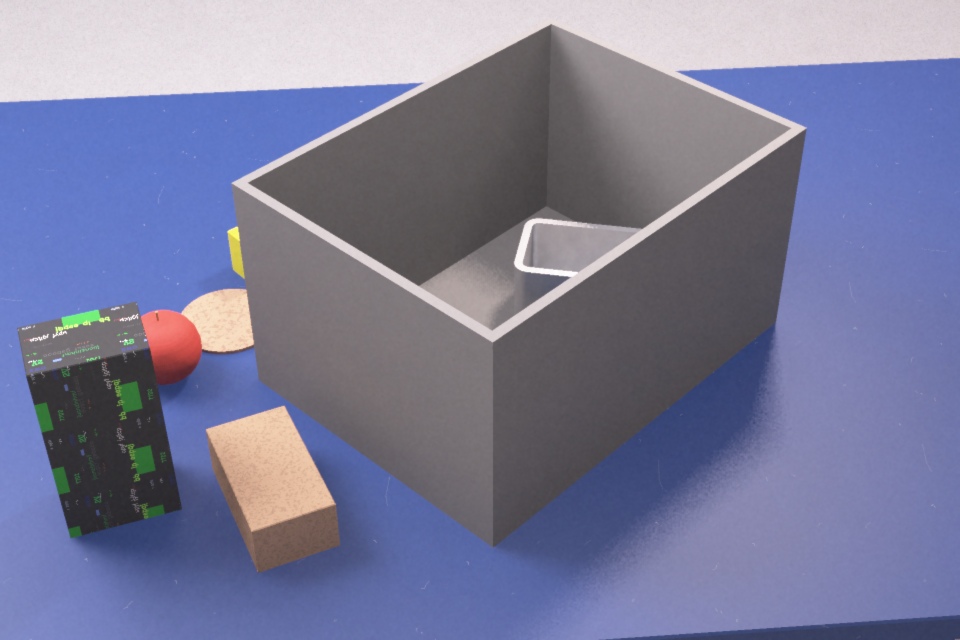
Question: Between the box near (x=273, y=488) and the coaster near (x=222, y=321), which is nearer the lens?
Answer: box

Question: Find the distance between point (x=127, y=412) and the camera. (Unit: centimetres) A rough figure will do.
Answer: 114

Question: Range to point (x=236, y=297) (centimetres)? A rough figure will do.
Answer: 144

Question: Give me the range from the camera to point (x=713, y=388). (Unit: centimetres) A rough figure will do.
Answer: 133

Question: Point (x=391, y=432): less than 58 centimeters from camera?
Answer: no

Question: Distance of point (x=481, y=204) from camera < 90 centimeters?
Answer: no

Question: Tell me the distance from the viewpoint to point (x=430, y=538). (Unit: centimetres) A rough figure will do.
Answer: 119

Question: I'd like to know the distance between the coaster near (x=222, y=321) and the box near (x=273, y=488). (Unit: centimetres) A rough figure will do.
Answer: 29

